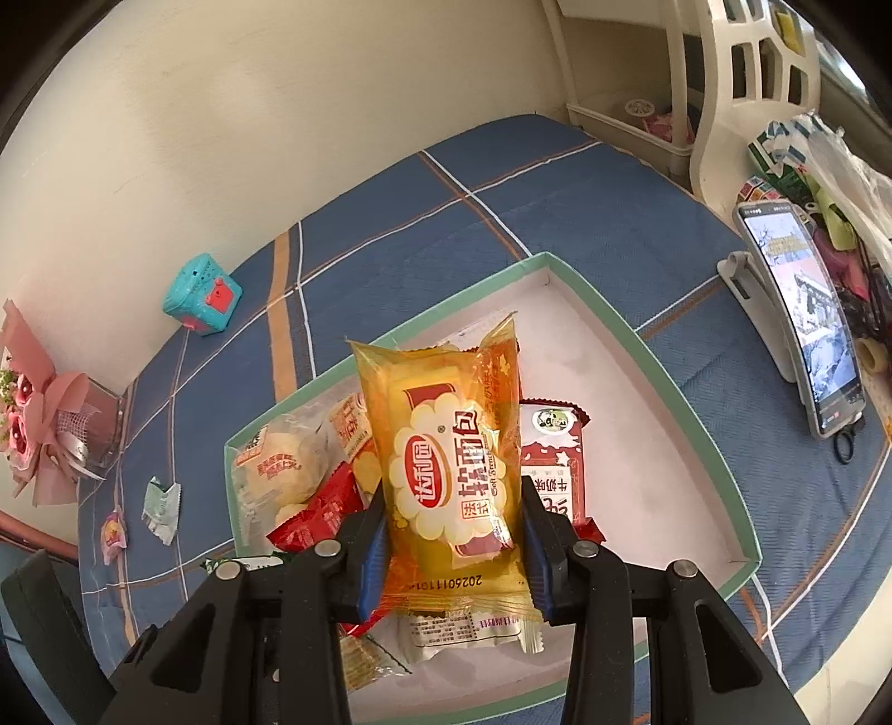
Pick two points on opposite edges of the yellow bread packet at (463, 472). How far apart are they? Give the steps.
Real size: about 4.1 cm
Opposite edges: (383, 482), (519, 466)
Size in the image = sqrt((519 - 383)^2 + (482 - 466)^2) = 137 px
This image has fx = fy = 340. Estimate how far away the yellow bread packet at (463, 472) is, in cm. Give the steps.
Distance = focal length * real size / size in the image = 340 * 4.1 / 137 = 10.2 cm
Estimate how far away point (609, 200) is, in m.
0.258
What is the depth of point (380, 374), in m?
0.108
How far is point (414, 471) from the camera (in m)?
0.094
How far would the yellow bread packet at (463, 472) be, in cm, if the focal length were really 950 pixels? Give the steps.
Distance = focal length * real size / size in the image = 950 * 4.1 / 137 = 28.4 cm
